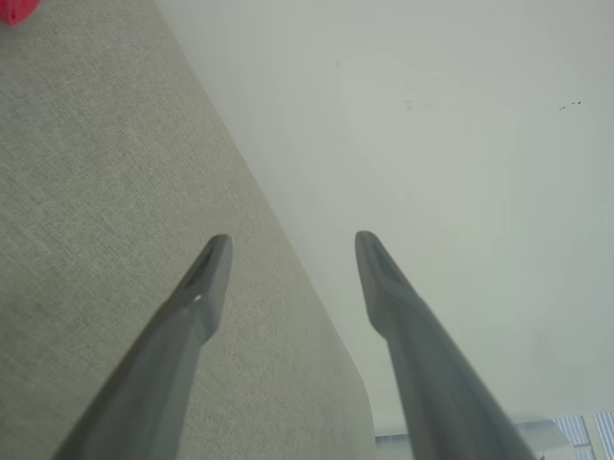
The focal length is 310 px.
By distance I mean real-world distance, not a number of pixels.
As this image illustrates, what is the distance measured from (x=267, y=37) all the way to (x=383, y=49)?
188 millimetres

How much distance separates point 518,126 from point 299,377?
55.8 cm

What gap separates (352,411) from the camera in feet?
1.712

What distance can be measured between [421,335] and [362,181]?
22.66 inches

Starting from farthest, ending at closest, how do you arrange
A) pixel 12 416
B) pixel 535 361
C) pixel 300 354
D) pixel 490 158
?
pixel 535 361, pixel 490 158, pixel 300 354, pixel 12 416

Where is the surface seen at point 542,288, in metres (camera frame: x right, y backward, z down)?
(0.584, -0.761, 0.145)

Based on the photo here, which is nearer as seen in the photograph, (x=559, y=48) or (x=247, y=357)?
(x=247, y=357)

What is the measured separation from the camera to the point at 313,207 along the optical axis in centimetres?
66.4

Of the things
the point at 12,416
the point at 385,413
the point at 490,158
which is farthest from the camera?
the point at 385,413

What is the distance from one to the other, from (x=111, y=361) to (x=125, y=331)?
17 mm

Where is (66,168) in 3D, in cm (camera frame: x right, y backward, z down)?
(-13.5, -17.1, -3.4)

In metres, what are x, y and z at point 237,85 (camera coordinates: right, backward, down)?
(-0.120, -0.531, -0.250)

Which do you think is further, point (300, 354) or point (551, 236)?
point (551, 236)

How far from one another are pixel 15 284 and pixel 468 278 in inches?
32.13

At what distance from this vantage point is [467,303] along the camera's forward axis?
80.4 centimetres

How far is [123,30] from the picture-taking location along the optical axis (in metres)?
0.250

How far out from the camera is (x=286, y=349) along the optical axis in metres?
0.358

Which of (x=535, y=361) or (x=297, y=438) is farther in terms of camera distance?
(x=535, y=361)

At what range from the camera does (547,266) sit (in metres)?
0.723

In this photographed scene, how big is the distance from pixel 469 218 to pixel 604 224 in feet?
0.979

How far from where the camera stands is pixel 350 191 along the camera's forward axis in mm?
638

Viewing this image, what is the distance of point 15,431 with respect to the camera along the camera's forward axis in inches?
4.93

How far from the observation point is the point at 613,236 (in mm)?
664
